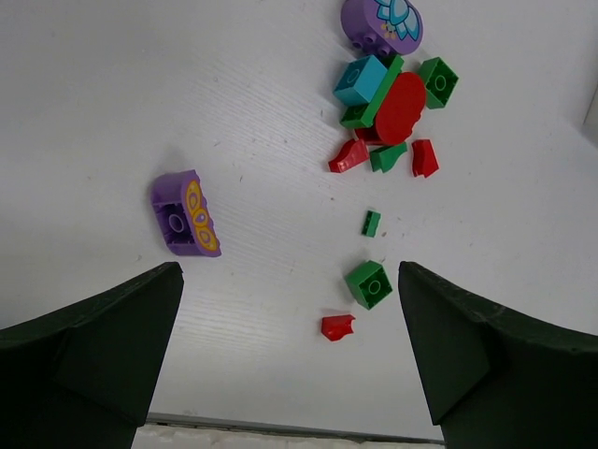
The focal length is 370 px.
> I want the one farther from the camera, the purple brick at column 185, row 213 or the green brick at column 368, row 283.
The green brick is further away.
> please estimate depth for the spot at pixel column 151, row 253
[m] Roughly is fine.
Its depth is about 0.27 m.
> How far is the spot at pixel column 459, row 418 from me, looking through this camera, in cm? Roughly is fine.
That's 9 cm.
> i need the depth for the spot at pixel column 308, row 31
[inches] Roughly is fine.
Estimated at 11 in.
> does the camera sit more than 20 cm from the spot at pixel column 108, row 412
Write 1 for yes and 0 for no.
0
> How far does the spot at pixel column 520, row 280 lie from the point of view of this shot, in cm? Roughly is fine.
48 cm, roughly.
